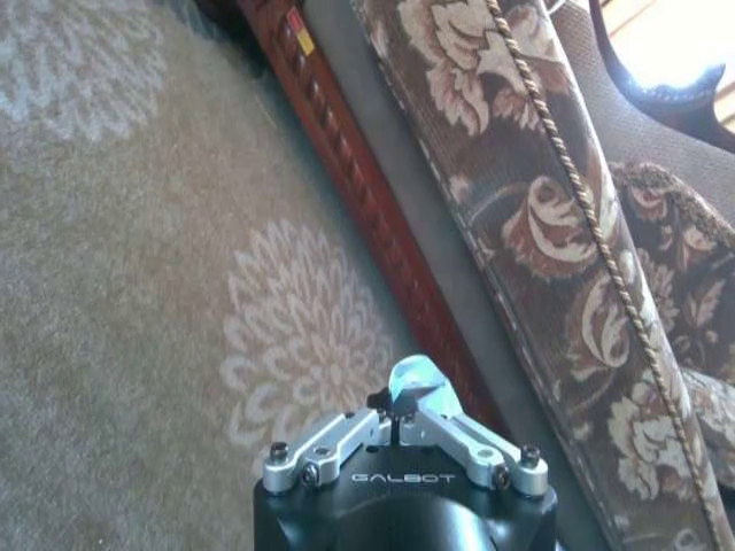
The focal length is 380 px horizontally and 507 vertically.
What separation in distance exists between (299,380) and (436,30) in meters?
0.418

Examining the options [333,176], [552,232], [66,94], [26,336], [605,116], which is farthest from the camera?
[605,116]

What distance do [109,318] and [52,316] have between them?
0.153ft

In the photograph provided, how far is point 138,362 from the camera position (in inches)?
15.05

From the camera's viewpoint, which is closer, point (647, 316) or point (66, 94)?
point (66, 94)

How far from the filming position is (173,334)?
42.4 centimetres

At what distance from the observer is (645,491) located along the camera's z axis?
0.676 metres

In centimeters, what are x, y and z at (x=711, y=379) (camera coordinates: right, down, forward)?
(105.9, 23.7, 115.4)

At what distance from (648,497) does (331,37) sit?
832 millimetres

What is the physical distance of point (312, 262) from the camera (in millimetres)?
691

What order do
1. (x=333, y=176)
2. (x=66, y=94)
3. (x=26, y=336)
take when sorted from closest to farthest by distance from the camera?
1. (x=26, y=336)
2. (x=66, y=94)
3. (x=333, y=176)

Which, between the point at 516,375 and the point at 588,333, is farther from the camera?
the point at 516,375

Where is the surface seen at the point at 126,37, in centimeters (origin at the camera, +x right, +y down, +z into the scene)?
(-33.1, -24.4, 50.2)

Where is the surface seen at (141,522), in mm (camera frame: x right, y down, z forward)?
(-210, 168, 339)

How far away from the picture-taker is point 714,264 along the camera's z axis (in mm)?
1174

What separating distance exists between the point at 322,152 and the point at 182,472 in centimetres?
44.1

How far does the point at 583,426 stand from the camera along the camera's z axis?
645 mm

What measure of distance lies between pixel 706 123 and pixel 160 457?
1.794 m

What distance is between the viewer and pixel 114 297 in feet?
1.255

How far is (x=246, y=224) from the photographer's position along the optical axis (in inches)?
22.82

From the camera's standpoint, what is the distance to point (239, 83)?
0.684 m

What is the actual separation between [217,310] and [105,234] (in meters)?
0.139

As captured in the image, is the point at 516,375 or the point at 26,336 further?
the point at 516,375
